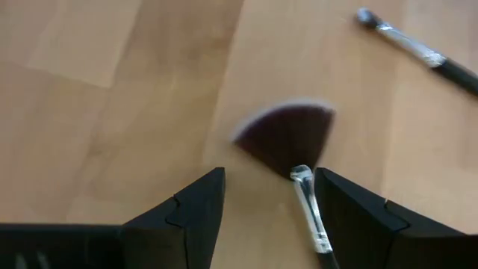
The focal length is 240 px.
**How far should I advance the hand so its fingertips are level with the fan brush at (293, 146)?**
1.2 centimeters

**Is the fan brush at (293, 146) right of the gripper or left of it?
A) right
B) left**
A

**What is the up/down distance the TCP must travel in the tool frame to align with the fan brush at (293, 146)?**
up by 1.1 centimeters

